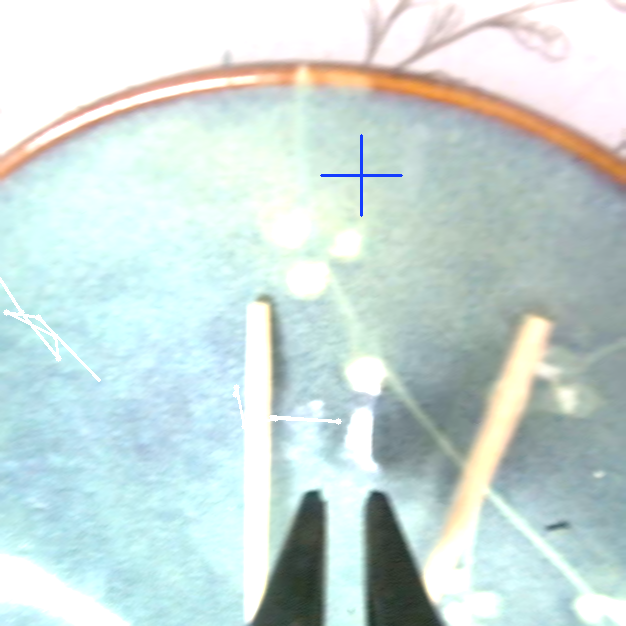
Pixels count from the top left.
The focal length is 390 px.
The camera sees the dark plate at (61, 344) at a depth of 93 mm.
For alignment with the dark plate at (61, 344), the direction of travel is left.
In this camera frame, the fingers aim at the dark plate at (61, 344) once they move up.
